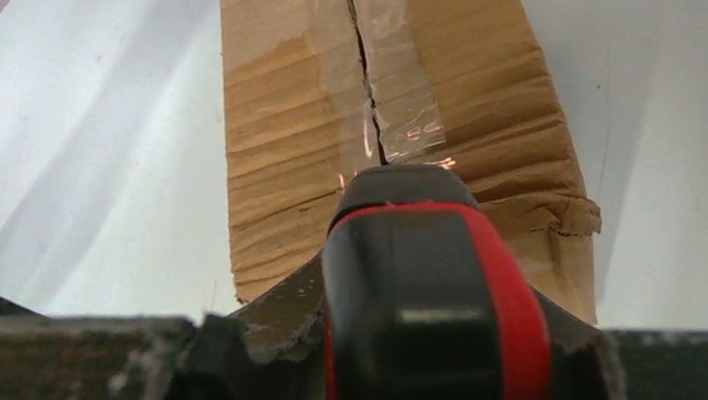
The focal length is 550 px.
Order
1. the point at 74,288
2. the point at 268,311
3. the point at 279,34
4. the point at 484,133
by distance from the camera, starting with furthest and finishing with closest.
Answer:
the point at 74,288 → the point at 279,34 → the point at 484,133 → the point at 268,311

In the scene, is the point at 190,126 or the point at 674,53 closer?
the point at 674,53

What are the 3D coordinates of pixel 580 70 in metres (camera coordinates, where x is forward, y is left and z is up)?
(0.425, -0.184, 0.106)

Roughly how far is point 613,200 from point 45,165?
0.501m

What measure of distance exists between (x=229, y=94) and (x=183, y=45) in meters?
0.354

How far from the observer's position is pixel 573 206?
191 millimetres

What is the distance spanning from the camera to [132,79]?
551mm

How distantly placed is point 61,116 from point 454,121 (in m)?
0.474

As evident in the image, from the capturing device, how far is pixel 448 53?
0.735ft

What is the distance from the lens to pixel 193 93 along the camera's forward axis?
1.717ft

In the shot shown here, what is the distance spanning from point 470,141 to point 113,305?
35.8 cm

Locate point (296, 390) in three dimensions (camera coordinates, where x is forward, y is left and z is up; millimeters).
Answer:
(65, 6, -22)

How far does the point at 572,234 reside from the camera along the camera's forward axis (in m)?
0.193

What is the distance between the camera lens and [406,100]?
221 millimetres

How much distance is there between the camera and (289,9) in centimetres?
24.4

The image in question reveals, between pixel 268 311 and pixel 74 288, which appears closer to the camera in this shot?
pixel 268 311

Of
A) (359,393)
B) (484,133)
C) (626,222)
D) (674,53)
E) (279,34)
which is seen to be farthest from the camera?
(674,53)

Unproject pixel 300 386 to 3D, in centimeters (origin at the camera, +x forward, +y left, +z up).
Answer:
(6.7, 0.6, -2.2)

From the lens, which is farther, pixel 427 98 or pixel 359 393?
pixel 427 98

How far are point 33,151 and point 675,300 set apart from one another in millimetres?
565

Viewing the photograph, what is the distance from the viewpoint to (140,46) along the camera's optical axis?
567 mm

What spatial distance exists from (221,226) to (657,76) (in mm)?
369

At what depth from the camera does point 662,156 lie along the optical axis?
0.380 metres
